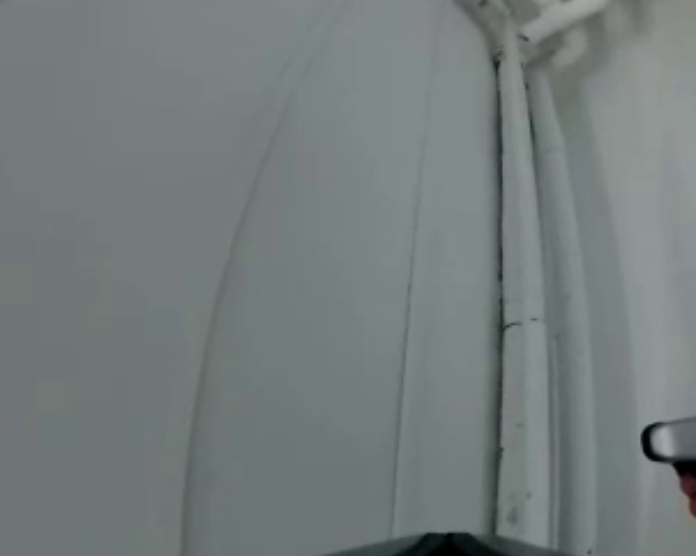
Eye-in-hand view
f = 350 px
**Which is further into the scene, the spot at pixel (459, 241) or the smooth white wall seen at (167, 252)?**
The spot at pixel (459, 241).

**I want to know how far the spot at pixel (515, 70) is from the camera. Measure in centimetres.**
101.2 centimetres.

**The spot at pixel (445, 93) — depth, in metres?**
0.812 metres.

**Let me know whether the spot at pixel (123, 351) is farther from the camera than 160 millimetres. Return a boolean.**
True

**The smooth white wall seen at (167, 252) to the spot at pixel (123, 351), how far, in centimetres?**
11.1 centimetres.

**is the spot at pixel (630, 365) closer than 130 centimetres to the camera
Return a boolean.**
True

